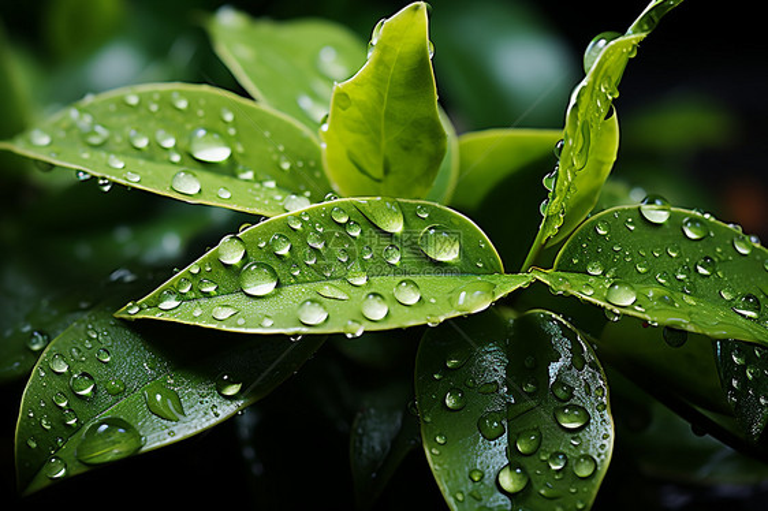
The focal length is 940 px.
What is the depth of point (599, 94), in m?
0.116
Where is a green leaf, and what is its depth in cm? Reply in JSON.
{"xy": [336, 272], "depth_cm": 11.5}
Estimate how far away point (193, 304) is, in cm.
11.1
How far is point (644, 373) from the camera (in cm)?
13.3
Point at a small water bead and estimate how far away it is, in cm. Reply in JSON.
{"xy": [108, 442], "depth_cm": 11.4}
